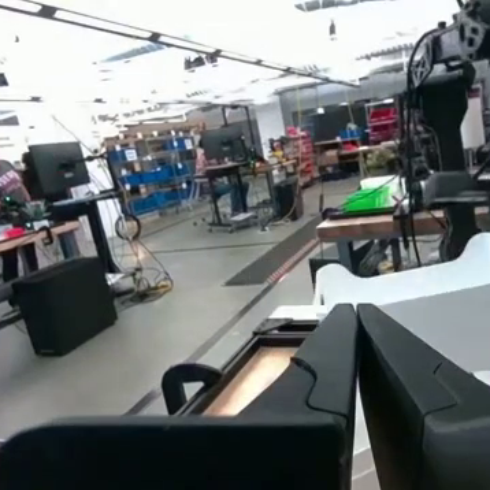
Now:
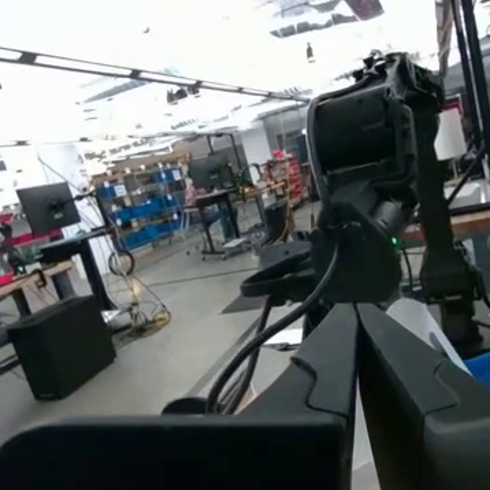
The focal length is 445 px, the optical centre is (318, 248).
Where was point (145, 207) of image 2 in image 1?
[155, 174]
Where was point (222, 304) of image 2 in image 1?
[225, 276]
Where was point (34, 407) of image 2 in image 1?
[35, 361]
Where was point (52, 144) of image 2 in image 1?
[66, 102]
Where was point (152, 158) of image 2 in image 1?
[165, 124]
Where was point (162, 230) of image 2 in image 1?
[169, 198]
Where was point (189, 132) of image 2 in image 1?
[204, 101]
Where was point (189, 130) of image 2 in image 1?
[204, 100]
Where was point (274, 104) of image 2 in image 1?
[292, 80]
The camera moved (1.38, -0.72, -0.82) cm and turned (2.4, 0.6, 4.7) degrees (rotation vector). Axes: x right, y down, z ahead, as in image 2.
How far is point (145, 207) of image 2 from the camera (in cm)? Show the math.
Match in image 1: (155, 174)
Lens distortion: small
Without the rotation = (155, 174) rotated by (-2.4, -0.6, -4.7) degrees = (146, 206)
Parallax in x = 146 − 145 = 1 px, too small to triangulate
Estimated depth ≈ 534.2 cm
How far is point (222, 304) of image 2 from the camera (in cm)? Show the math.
Match in image 1: (225, 276)
Lens distortion: small
Without the rotation = (225, 276) rotated by (-2.4, -0.6, -4.7) degrees = (223, 303)
Parallax in x = 223 − 222 = 1 px, too small to triangulate
Estimated depth ≈ 410.4 cm
